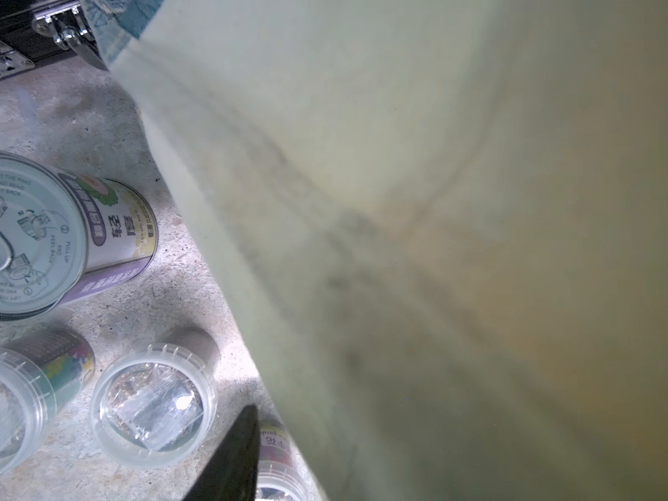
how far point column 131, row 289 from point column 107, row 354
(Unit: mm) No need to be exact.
Approximately 52mm
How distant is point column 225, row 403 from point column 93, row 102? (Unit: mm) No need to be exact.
Approximately 235mm
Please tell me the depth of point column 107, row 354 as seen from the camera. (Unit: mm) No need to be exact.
Approximately 207mm
